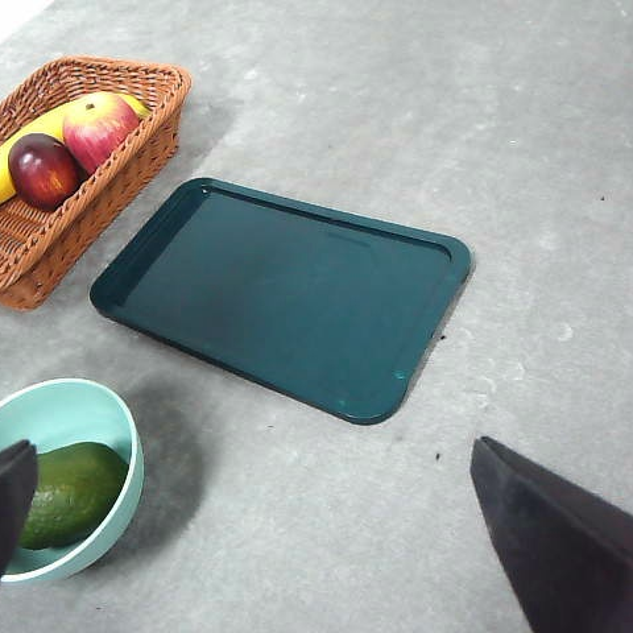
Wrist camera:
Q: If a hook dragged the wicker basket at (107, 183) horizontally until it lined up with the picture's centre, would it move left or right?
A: right
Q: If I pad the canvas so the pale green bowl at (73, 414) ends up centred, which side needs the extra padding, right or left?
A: left
